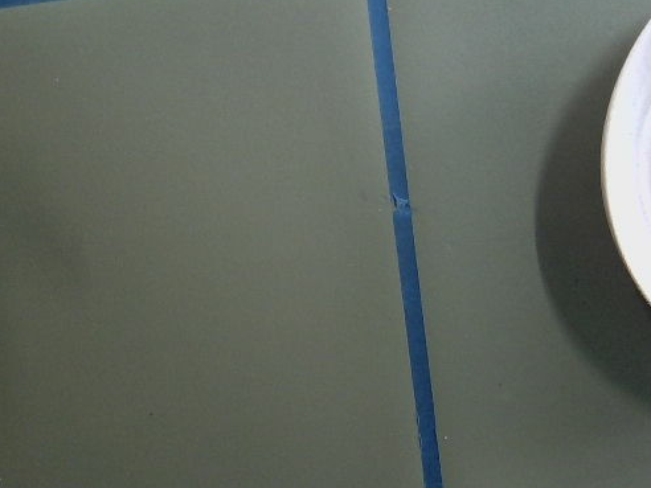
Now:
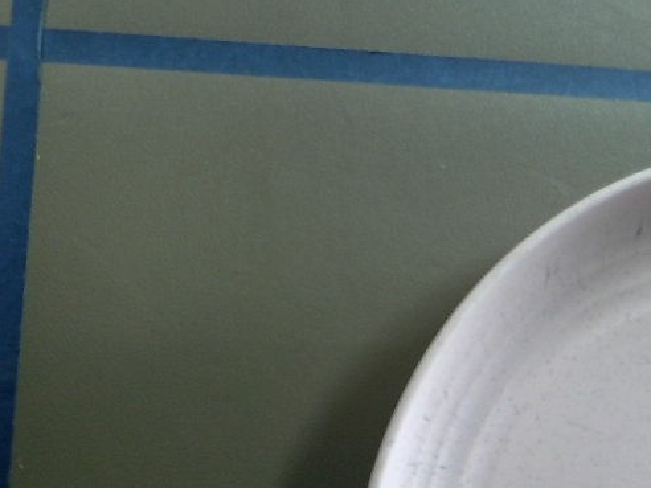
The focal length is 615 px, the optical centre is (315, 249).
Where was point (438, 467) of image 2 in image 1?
[630, 131]
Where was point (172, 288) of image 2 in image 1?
[471, 67]
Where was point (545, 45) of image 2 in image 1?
out of view
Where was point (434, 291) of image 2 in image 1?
[612, 44]
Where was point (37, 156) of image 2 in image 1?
[388, 8]
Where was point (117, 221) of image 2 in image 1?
[436, 36]
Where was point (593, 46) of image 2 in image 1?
out of view
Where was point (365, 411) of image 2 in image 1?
[583, 115]
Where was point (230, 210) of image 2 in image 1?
[495, 19]
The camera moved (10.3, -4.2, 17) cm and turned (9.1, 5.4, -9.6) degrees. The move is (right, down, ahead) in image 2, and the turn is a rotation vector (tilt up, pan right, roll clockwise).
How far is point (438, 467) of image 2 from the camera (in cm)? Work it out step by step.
Match in image 1: (630, 131)
Lens distortion: small
Corrected for the turn = (630, 131) rotated by (-9.1, -5.4, 9.6) degrees = (564, 279)
Disparity in y = 279 − 467 = -188 px
Pixels from centre = 279 − 249 = 30 px
Depth = (focal length × move down − pixels from centre × move ahead) / disparity = (615 × (-4.2) − 30 × 17) / (-188) = (-2583 − 510) / (-188) = -3093 / (-188) = 16.5 cm
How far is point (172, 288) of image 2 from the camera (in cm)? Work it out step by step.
Match in image 1: (471, 67)
Lens distortion: small
Corrected for the turn = (471, 67) rotated by (-9.1, -5.4, 9.6) degrees = (426, 194)
Disparity in x = 426 − 172 = 254 px
Pixels from centre = 426 − 315 = 111 px
Depth = (focal length × move right − pixels from centre × move ahead) / disparity = (615 × 10.3 − 111 × 17) / 254 = (6334.5 − 1887) / 254 = 4447.5 / 254 = 17.5 cm
